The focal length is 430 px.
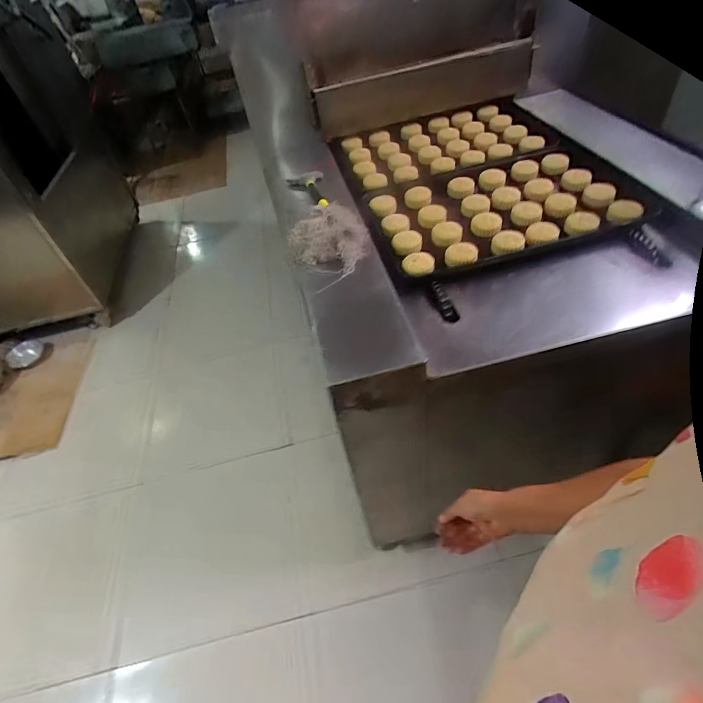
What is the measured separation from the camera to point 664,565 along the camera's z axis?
247 millimetres

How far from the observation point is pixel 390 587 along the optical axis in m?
1.290

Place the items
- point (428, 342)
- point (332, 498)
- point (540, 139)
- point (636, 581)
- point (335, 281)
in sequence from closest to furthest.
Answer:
point (636, 581) → point (428, 342) → point (335, 281) → point (540, 139) → point (332, 498)

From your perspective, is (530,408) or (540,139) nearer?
(530,408)

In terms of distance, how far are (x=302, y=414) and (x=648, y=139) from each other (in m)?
1.491

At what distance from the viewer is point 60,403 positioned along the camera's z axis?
1.942 meters

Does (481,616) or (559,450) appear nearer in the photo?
(559,450)

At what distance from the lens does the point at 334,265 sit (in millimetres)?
937

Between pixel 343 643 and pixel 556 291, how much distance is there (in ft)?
3.635

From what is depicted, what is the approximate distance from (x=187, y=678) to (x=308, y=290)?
1.140 m

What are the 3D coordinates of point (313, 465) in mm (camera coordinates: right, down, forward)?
(-144, 434, 1625)

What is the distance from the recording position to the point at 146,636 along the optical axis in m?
1.530

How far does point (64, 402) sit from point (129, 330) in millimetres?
436

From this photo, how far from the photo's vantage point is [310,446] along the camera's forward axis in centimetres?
164.3

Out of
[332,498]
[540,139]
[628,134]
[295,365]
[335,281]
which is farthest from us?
[295,365]

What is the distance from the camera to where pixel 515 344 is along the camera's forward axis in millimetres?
802

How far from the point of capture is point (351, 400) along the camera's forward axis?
0.761 metres

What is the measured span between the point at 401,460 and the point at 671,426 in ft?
1.843

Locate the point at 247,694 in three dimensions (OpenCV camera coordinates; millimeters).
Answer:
(-283, 937, 1166)

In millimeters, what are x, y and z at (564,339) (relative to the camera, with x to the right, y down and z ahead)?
(394, -22, 790)

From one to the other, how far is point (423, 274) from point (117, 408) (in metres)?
1.783

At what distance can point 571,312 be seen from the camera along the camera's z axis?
844 mm

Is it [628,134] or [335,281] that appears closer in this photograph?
[335,281]
